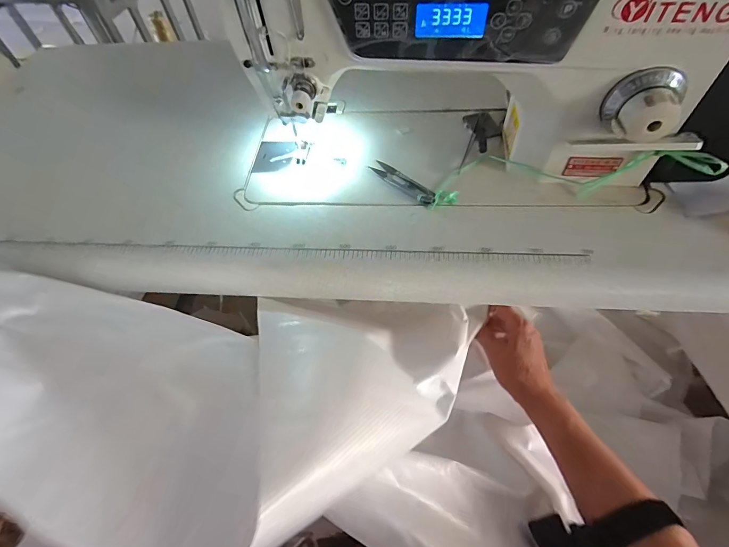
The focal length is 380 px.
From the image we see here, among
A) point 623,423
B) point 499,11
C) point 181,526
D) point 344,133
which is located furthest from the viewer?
point 623,423

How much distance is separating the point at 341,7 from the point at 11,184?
27.07 inches

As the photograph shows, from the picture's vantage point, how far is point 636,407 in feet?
1.897

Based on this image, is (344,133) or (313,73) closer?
(313,73)

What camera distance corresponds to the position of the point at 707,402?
23.23 inches

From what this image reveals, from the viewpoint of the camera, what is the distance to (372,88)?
585 mm

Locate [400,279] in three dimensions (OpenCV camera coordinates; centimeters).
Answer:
(3.8, 0.6, 40.2)

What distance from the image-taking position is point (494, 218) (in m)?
0.423

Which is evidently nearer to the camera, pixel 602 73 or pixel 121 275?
pixel 602 73

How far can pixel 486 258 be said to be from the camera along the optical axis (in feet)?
1.298

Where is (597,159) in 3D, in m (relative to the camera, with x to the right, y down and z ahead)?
(0.247, -0.121, 0.408)

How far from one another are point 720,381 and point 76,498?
0.711 m

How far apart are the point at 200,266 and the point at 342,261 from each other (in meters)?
0.157

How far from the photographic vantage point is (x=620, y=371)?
0.586 meters

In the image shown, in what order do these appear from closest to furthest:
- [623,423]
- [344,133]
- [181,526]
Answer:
[181,526] < [344,133] < [623,423]

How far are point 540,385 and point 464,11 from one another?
0.348m

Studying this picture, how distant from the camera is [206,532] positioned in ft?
0.688

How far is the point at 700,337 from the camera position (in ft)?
1.818

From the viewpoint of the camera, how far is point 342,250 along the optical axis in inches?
16.25

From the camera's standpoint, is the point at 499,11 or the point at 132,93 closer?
the point at 499,11

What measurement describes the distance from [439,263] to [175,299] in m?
0.786

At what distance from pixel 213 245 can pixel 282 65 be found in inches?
7.85

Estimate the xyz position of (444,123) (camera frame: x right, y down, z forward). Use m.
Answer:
(0.106, -0.200, 0.511)
